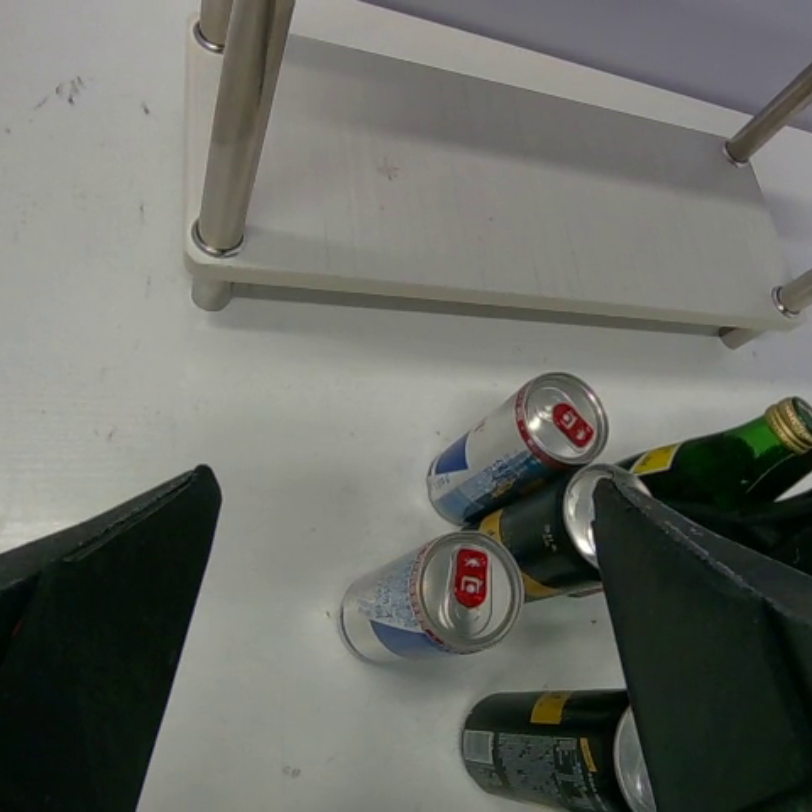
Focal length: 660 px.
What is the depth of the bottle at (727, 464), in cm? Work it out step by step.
Actual size ~ 4.2 cm
Opposite edges: (716, 433), (743, 504)
Apparent size = sqrt((743 - 716)**2 + (504 - 433)**2) = 76 px
Depth = focal length * actual size / apparent size = 660 * 4.2 / 76 = 36.5 cm
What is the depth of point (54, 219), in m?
0.416
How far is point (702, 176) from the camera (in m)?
0.579
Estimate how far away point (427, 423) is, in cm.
46.2
